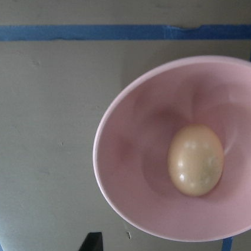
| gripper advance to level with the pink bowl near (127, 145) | 4.4 centimeters |
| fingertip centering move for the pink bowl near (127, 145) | left: 3.9 centimeters; up: 4.9 centimeters |
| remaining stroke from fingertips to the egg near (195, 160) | 3.6 centimeters |
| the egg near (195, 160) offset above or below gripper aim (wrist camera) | up: 4.0 centimeters |
